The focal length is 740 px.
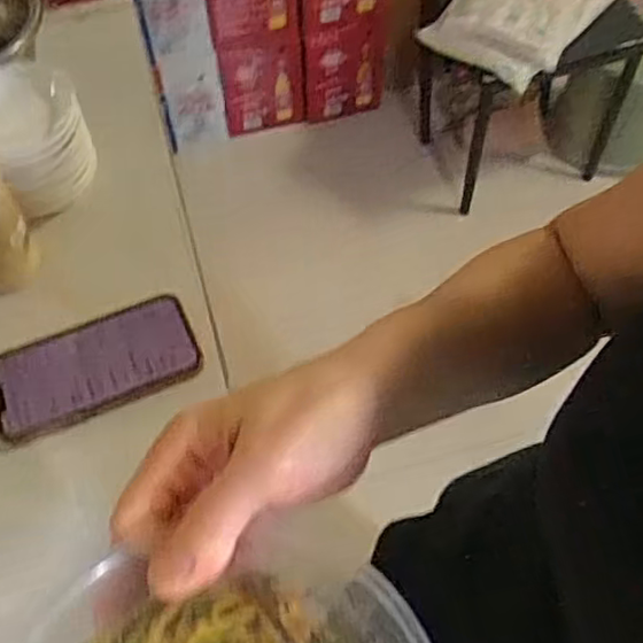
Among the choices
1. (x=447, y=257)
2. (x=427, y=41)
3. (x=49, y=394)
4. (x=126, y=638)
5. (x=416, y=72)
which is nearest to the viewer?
(x=126, y=638)

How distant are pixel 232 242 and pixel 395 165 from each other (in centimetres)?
47.8

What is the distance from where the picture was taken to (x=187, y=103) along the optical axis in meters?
1.733

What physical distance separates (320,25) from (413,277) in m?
0.618

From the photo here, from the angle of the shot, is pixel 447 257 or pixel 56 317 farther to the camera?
pixel 447 257

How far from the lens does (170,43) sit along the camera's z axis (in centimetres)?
162.1

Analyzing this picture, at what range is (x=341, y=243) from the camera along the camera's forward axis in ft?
5.548

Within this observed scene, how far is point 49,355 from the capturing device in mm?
527

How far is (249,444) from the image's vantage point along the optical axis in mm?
262

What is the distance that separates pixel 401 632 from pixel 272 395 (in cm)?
9.3

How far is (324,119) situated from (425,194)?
1.129 ft

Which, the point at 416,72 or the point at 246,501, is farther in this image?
the point at 416,72

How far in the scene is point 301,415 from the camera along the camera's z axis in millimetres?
270

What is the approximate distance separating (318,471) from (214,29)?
5.161 feet

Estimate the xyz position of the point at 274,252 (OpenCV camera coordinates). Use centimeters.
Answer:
(-10.2, -15.3, 163.2)

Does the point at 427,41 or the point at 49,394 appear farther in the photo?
the point at 427,41

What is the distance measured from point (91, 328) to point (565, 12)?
1255 millimetres

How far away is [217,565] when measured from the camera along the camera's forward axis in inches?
10.15

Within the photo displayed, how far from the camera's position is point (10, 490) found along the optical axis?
486mm

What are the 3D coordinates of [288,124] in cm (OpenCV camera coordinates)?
(-8.3, -50.0, 188.7)

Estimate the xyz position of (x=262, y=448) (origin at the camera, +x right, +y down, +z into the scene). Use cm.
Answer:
(-2.1, 4.5, 26.1)

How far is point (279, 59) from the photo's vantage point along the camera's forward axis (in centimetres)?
176.4

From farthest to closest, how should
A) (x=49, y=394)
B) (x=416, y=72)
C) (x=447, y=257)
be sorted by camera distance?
(x=416, y=72) > (x=447, y=257) > (x=49, y=394)
